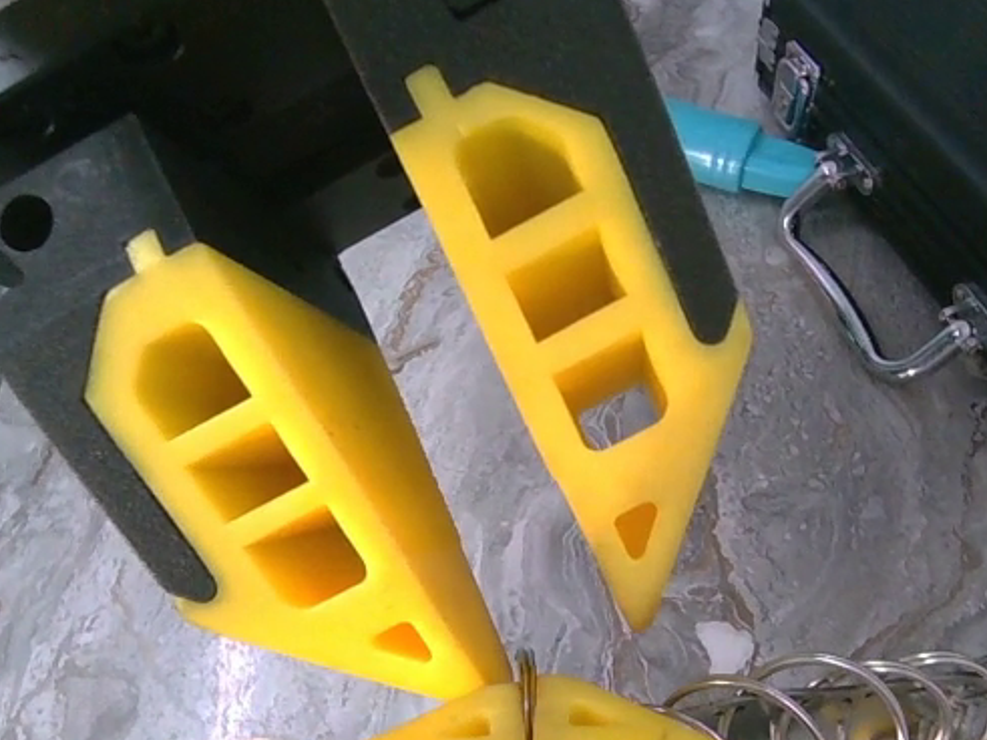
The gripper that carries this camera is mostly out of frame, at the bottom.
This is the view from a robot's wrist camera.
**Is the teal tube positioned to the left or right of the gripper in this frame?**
Right

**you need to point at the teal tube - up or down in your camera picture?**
Up

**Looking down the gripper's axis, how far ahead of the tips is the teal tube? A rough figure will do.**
299 millimetres

